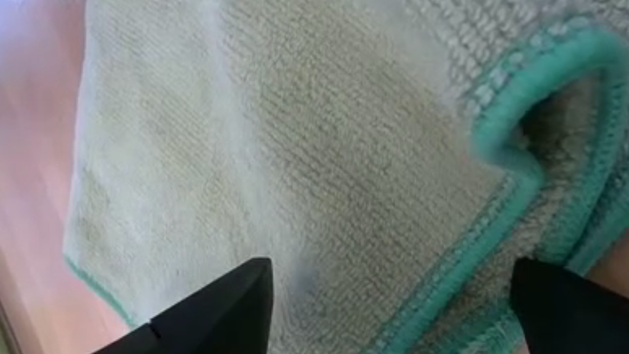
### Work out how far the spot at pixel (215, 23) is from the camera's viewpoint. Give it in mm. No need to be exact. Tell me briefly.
149 mm.

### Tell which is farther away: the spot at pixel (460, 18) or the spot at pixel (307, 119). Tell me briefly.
That would be the spot at pixel (307, 119).

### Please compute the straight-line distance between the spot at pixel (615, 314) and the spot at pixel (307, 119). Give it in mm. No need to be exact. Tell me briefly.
Approximately 75 mm.

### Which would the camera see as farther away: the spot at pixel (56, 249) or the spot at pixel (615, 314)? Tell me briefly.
I'd go with the spot at pixel (56, 249).

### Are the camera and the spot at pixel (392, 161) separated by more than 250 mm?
No

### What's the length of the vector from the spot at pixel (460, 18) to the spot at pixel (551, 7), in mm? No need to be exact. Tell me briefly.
Approximately 14 mm.

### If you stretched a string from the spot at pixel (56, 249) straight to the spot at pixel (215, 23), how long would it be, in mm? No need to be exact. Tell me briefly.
That's roughly 205 mm.

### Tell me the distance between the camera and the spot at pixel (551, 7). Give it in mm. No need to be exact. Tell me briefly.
About 77 mm from the camera.

